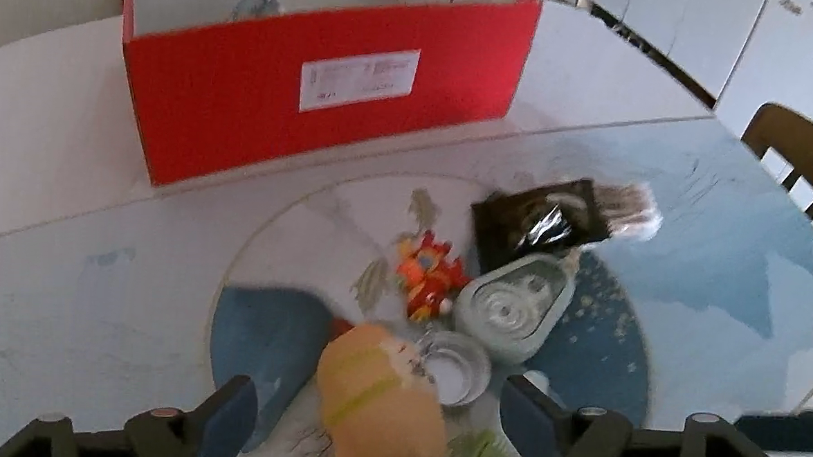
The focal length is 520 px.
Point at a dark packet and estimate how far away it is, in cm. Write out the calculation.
Location: (551, 219)
Opposite edges: (530, 190), (546, 252)
Size in pixels = √((546 - 530)² + (252 - 190)²) = 64 px
Real size ≈ 3.9 cm
Depth = focal length · real size / size in pixels = 520 · 3.9 / 64 = 31.7 cm
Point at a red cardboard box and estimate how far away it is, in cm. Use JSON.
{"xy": [390, 38], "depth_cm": 30.0}
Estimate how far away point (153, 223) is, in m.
0.297
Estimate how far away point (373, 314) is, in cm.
27.3
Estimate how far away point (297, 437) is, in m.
0.225
